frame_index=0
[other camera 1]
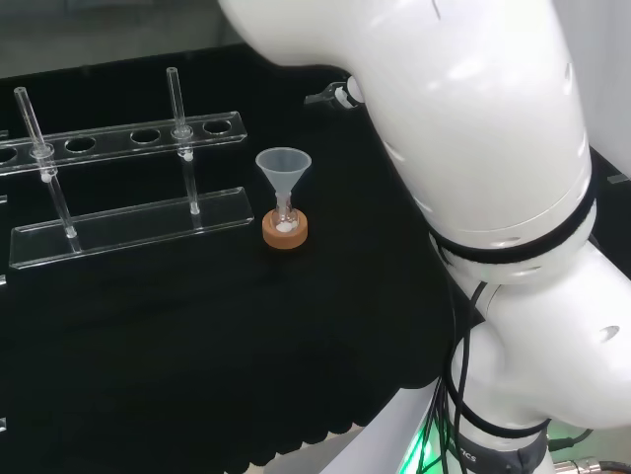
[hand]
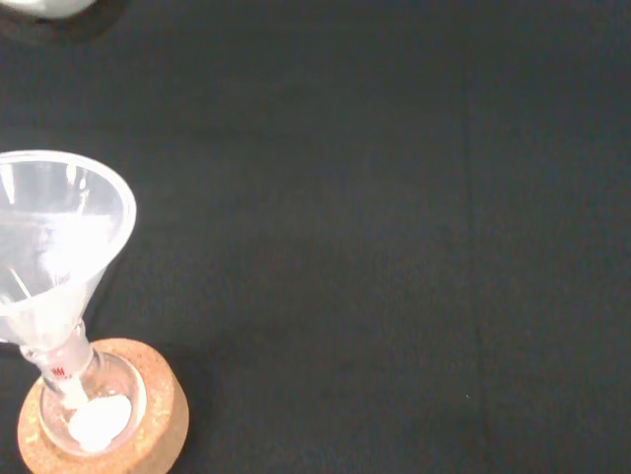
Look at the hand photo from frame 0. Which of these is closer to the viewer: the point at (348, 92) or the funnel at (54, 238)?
The funnel at (54, 238)
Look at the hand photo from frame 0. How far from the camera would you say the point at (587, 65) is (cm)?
Roughly 50.6 cm
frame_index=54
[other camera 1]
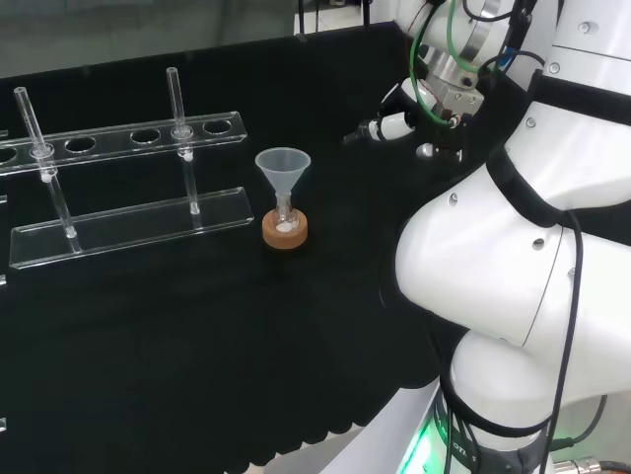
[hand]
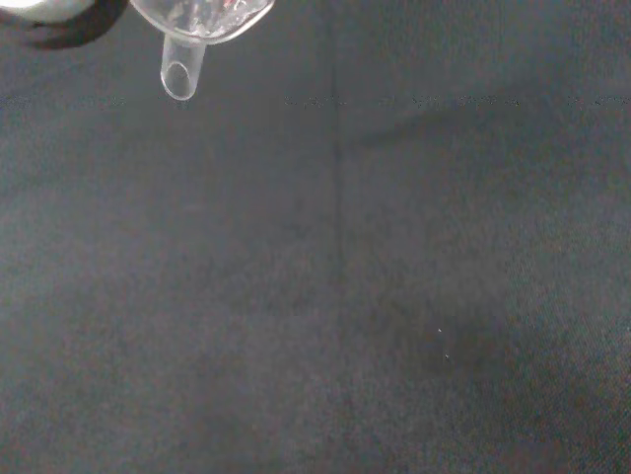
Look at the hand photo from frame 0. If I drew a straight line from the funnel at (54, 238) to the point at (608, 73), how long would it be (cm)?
Roughly 44.9 cm
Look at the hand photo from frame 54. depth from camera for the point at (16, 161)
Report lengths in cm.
Roughly 36.8 cm
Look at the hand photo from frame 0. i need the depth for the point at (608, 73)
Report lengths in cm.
Roughly 49.8 cm
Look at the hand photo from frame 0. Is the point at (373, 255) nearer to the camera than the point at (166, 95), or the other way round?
The point at (373, 255)
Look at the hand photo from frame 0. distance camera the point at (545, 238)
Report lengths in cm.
Roughly 39.1 cm
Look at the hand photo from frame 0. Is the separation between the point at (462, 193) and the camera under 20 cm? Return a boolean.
False
